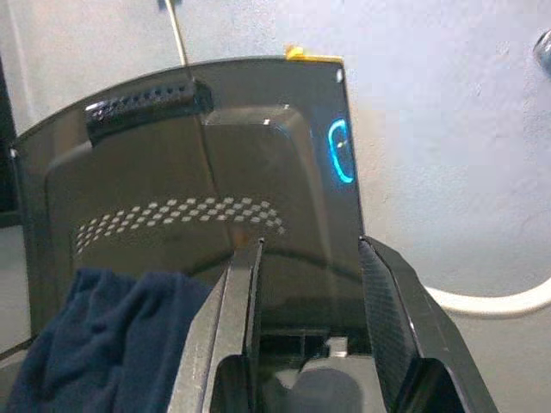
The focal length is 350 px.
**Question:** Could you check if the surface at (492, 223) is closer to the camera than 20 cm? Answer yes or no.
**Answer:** no

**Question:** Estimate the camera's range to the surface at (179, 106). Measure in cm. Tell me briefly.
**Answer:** Depth: 38.4 cm.

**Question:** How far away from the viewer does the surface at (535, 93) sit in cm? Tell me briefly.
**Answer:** Depth: 44.9 cm.

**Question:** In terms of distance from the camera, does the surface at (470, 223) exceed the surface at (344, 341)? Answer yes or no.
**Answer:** yes

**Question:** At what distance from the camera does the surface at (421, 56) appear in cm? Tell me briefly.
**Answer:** Around 47.7 cm.

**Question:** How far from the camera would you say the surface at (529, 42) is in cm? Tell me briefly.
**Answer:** 44.5 cm.

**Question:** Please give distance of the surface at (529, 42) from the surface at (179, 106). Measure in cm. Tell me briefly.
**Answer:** Best guess: 44.1 cm.

